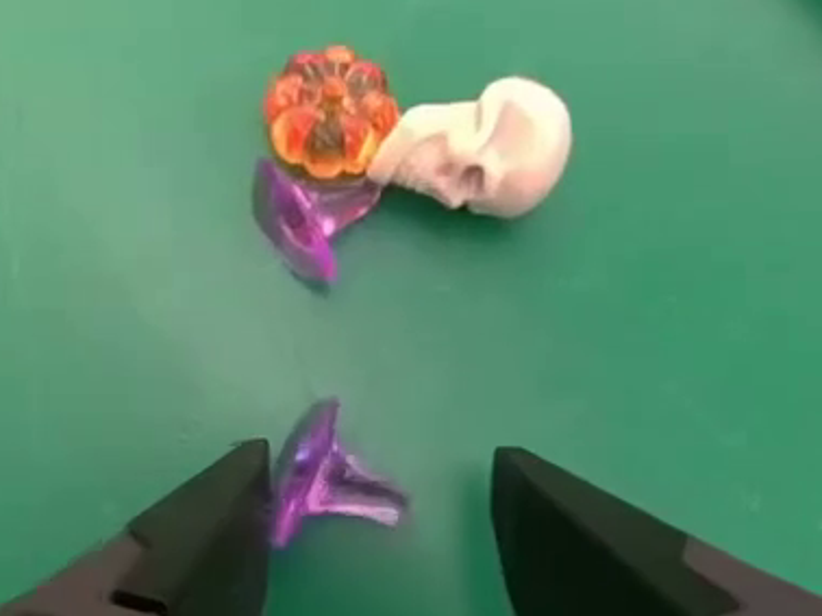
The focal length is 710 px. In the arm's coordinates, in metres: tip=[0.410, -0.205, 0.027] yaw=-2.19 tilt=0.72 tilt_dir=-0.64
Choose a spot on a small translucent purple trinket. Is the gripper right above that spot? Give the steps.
Small translucent purple trinket: pixel (327, 482)
Spot straight below the gripper: (385, 479)
Error right in the image: about -0.009 m
Error up in the image: about -0.001 m
Image right, in the arm's axes = (cos(yaw), sin(yaw)) = (cos(-2.19), sin(-2.19)) = (-0.580, -0.814)
Image up, in the arm's axes = (-sin(yaw), cos(yaw)) = (0.814, -0.580)
Move = error right * image right + error up * image up = -0.009 * (-0.580, -0.814) + (-0.001) * (0.814, -0.580) = (0.004, 0.008) m
Target = tip + move = (0.410, -0.205) + (0.004, 0.008) = (0.414, -0.197) m
Distance to move = sqrt(0.004^2 + 0.008^2) = 0.009 m
Lined up (within 0.02 m)? 0.009 < 0.02, so yes
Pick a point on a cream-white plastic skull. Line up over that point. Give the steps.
Cream-white plastic skull: pixel (490, 146)
Spot straight below the gripper: (385, 479)
Error right in the image: about 0.017 m
Error up in the image: about 0.052 m
Image right, in the arm's axes = (cos(yaw), sin(yaw)) = (cos(-2.19), sin(-2.19)) = (-0.580, -0.814)
Image up, in the arm's axes = (-sin(yaw), cos(yaw)) = (0.814, -0.580)
Move = error right * image right + error up * image up = 0.017 * (-0.580, -0.814) + 0.052 * (0.814, -0.580) = (0.032, -0.044) m
Target = tip + move = (0.410, -0.205) + (0.032, -0.044) = (0.442, -0.249) m
Distance to move = sqrt(0.032^2 + (-0.044)^2) = 0.054 m
Lined up before moving (within 0.02 m)? 0.054 >= 0.02, so no
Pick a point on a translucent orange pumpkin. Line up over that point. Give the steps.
Translucent orange pumpkin: pixel (331, 105)
Spot straight below the gripper: (385, 479)
Error right in the image: about -0.009 m
Error up in the image: about 0.065 m
Image right, in the arm's axes = (cos(yaw), sin(yaw)) = (cos(-2.19), sin(-2.19)) = (-0.580, -0.814)
Image up, in the arm's axes = (-sin(yaw), cos(yaw)) = (0.814, -0.580)
Move = error right * image right + error up * image up = -0.009 * (-0.580, -0.814) + 0.065 * (0.814, -0.580) = (0.058, -0.030) m
Target = tip + move = (0.410, -0.205) + (0.058, -0.030) = (0.468, -0.235) m
Distance to move = sqrt(0.058^2 + (-0.030)^2) = 0.065 m
Lined up before moving (within 0.02 m)? 0.065 >= 0.02, so no
